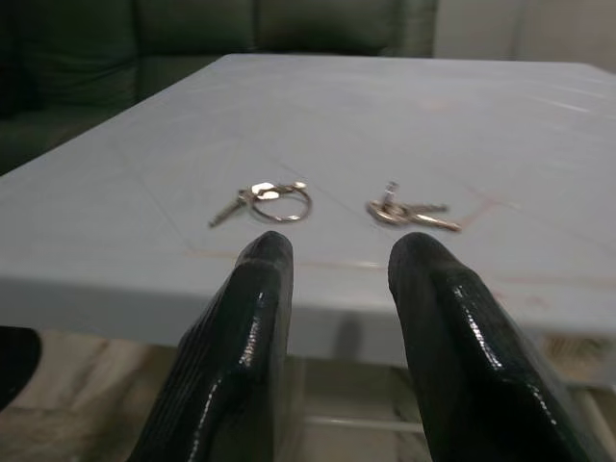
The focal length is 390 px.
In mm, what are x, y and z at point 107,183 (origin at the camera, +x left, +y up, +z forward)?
(148, 31, 287)

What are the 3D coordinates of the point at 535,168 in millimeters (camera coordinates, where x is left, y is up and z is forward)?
(-190, 47, 324)

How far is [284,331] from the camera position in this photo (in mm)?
75

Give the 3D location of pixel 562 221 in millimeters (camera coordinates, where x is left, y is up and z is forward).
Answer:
(-163, 2, 247)

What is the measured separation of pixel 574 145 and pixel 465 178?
0.157 m

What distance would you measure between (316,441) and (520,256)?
79.4cm

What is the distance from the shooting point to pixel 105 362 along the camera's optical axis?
102.7 cm

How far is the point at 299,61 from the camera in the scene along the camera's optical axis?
2.624ft

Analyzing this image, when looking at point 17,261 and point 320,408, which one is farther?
point 320,408

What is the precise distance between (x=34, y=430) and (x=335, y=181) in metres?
0.992

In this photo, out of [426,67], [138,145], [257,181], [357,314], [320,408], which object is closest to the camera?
[357,314]

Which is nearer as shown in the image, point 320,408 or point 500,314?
point 500,314

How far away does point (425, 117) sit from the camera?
1.494ft

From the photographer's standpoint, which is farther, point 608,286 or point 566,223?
point 566,223

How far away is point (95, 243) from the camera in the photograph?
0.718 ft

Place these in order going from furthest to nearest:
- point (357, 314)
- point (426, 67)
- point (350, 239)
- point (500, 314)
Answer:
point (426, 67), point (350, 239), point (357, 314), point (500, 314)

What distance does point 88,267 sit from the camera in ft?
0.659

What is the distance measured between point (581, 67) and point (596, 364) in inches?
32.34

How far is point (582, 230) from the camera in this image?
9.38 inches

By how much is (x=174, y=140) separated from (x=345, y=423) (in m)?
0.764

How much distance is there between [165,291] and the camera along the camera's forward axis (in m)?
0.186

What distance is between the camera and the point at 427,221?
24.5cm

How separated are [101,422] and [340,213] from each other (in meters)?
0.928
